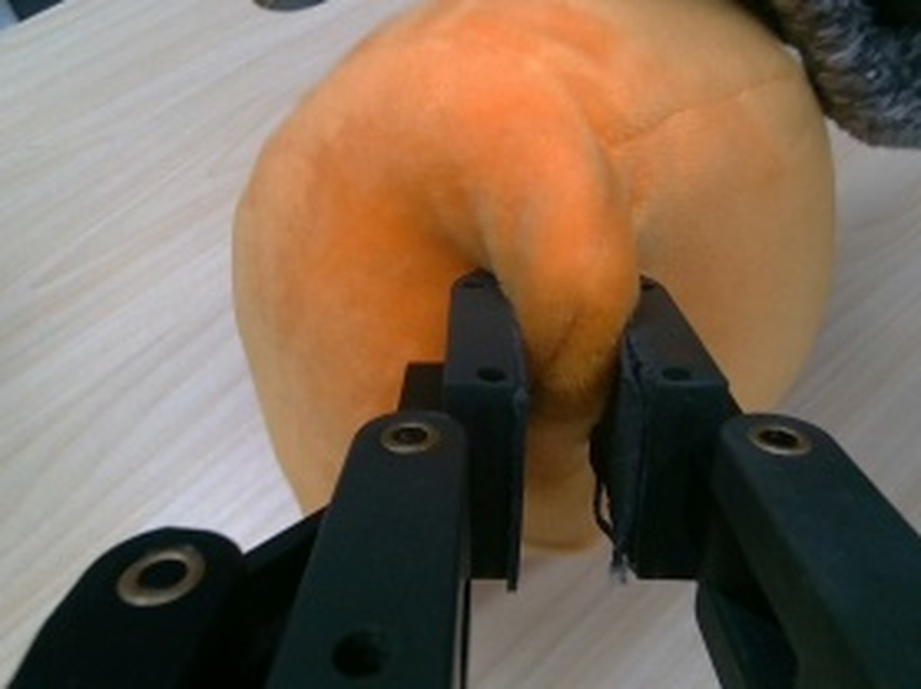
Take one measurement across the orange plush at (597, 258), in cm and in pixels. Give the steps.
True size ≈ 10.2 cm
Edges: (236, 258), (829, 258)
Size in the image = 829 - 236 = 593 px
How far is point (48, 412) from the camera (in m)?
0.225
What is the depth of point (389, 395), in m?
0.111
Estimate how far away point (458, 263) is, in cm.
10.1
